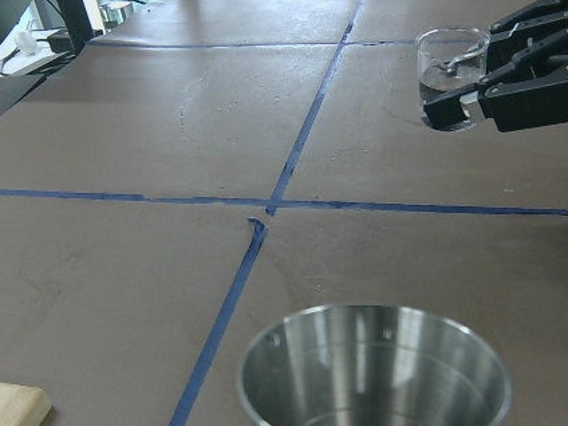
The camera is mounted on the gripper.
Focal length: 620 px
the depth at the spot at (523, 277)? Roughly is fine.
Answer:
Around 0.45 m.
Find the distance between the spot at (47, 35) and the camera. Roughly is fine.
Answer:
Around 1.27 m.
Estimate the distance between the camera and the spot at (225, 310). Roughly is fine.
Answer:
Around 0.46 m.
Does the spot at (23, 43) appear deeper in the image than the spot at (252, 300)? Reply YES or NO.
Answer:
YES.
Need depth of the spot at (540, 202) from the camera. Roughly is fine.
Answer:
Around 0.52 m.
Tell me the distance from the viewpoint to the spot at (157, 273). Roughly is fine.
Answer:
Around 0.50 m.
